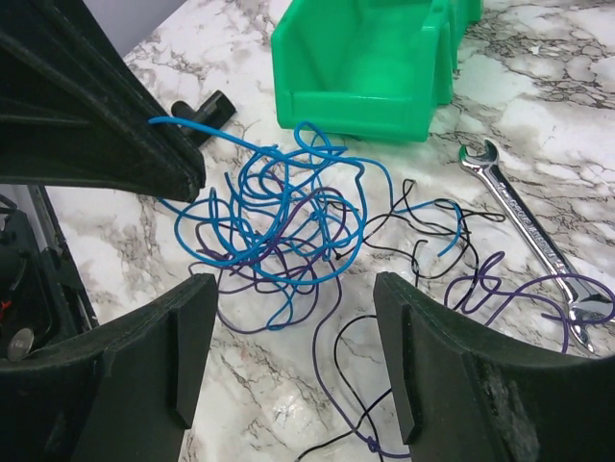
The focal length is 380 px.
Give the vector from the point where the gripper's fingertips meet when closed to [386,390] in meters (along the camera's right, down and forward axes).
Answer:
(0.050, 0.070, 0.066)

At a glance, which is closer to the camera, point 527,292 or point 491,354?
point 491,354

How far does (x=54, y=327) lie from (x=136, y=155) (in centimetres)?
29.5

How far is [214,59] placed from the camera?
437 mm

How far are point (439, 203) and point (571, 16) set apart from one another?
18.3 centimetres

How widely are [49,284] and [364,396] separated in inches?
12.92

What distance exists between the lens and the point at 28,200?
1.475 feet

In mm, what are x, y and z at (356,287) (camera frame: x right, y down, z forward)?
(31, 36, 249)

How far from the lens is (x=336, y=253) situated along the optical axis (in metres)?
0.265

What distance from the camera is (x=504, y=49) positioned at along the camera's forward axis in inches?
11.47

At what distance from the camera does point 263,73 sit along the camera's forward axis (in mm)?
390

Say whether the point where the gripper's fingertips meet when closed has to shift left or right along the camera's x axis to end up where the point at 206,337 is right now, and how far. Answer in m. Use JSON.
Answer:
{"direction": "left", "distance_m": 0.030}

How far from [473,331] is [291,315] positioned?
7.16 inches

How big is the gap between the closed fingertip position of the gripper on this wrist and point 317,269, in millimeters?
117

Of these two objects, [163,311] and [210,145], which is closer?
[163,311]

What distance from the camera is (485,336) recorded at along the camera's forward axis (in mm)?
83

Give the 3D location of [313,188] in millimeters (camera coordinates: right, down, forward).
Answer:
(3, -34, 290)

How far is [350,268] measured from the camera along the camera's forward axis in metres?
0.257

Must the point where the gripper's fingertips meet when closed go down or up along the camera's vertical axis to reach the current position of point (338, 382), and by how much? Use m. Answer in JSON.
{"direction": "down", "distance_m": 0.070}

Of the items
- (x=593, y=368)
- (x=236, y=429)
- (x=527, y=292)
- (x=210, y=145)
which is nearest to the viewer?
(x=593, y=368)

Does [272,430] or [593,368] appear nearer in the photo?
[593,368]

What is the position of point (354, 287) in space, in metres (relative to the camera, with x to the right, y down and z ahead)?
(0.029, 0.036, 0.250)

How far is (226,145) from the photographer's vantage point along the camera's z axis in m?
0.360

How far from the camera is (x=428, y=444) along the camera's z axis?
0.286 ft

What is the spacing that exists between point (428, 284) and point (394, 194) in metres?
0.070

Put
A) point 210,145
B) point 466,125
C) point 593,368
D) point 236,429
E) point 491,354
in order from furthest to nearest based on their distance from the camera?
point 210,145 → point 466,125 → point 236,429 → point 491,354 → point 593,368

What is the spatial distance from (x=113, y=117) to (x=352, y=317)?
0.178 m
